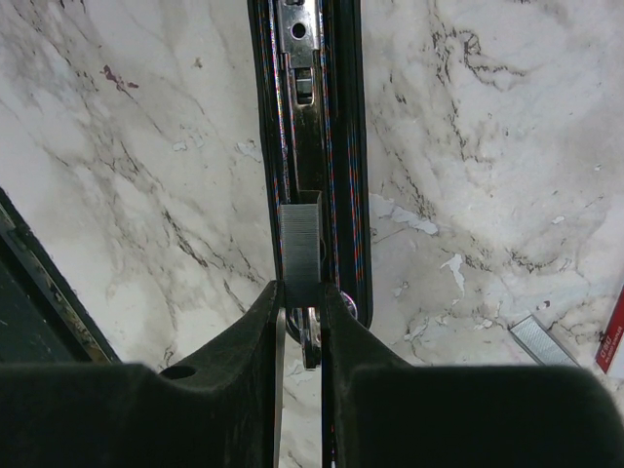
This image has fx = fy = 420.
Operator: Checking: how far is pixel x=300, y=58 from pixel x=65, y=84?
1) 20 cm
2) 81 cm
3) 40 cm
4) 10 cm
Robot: 4
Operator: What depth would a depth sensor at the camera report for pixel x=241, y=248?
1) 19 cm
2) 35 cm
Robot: 1
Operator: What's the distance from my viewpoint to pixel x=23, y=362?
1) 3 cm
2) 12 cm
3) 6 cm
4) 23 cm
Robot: 4
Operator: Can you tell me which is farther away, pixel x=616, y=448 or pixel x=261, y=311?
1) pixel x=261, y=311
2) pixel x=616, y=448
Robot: 1
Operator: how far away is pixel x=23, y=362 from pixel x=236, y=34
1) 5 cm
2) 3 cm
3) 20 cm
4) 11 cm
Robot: 3
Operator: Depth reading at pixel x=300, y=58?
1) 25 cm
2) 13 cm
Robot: 2
